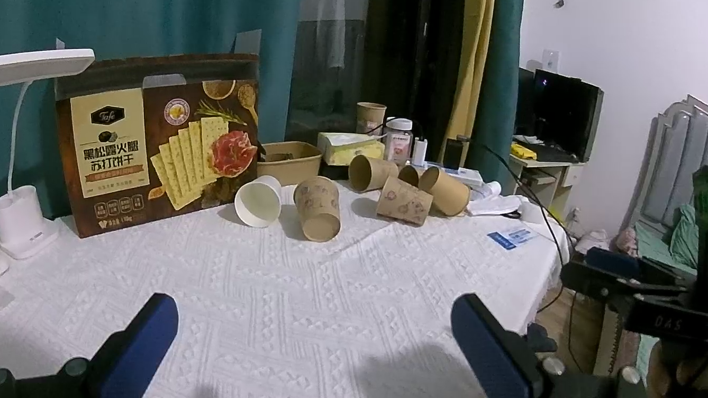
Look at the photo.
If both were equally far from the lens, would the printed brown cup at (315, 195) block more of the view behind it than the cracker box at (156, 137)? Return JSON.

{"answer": "no"}

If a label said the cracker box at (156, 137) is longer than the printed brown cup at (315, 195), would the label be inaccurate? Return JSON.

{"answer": "no"}

